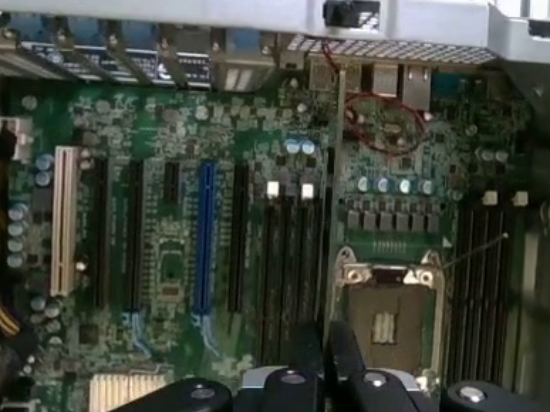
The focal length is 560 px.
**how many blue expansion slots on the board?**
Just one

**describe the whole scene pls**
A green motherboard sits inside a metal computer case, with white, black and blue expansion slots on the left and a square CPU socket on the right between banks of long dark memory slots. A thin red wire is looped near the top by the rear ports. Black gripper fingers come in from the bottom of the frame.

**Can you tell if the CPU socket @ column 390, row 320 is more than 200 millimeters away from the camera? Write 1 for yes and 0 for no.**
1

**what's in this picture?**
A green computer motherboard mounted in a metal case, with a black gripper reaching in from the bottom edge.

